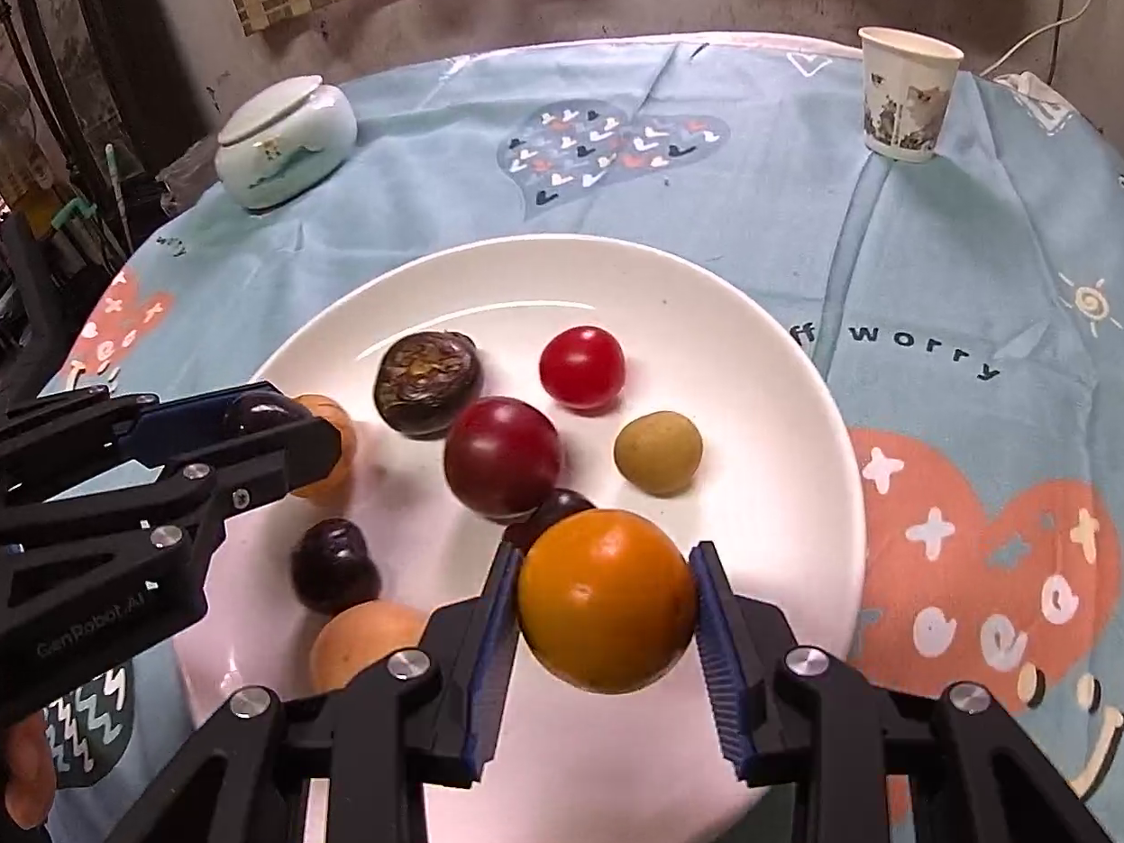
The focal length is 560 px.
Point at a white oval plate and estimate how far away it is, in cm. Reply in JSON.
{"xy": [599, 792], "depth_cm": 13.4}
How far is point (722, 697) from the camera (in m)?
0.082
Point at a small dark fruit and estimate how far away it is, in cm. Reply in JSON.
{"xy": [334, 572], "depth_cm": 16.1}
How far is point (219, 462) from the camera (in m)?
0.112
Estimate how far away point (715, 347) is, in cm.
20.3
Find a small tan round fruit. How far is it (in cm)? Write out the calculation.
Location: (660, 450)
Edge pixels: (620, 432), (696, 470)
Apparent size = √((696 − 620)² + (470 − 432)²) = 85 px
Physical size ≈ 2.8 cm
Depth = focal length × physical size ÷ apparent size = 560 × 2.8 ÷ 85 = 18.4 cm
